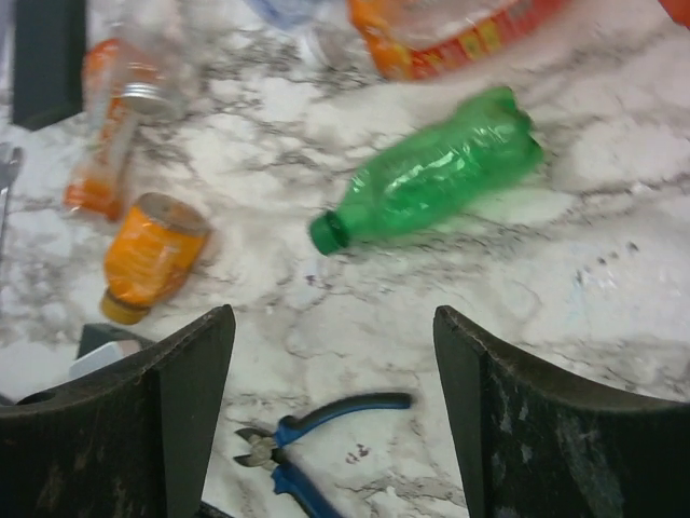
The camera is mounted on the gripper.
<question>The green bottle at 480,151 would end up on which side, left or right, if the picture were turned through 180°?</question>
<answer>left</answer>
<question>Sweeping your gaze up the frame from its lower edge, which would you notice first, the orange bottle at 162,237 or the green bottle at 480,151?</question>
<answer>the orange bottle</answer>
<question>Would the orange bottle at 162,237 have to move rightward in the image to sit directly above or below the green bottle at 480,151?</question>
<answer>yes</answer>
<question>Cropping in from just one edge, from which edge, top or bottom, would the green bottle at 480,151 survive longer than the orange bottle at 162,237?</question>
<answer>bottom</answer>
